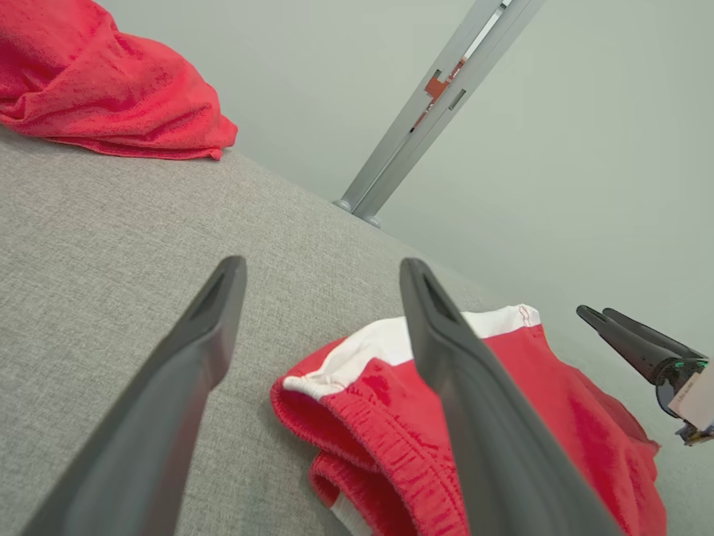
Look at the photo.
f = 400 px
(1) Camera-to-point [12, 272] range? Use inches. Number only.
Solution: 6.2
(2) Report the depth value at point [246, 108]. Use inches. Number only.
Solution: 24.4
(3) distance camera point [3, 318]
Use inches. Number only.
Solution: 5.7
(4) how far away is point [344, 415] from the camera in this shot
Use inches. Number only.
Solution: 6.4
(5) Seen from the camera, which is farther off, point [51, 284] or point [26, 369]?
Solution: point [51, 284]
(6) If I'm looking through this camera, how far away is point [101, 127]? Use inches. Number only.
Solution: 9.1
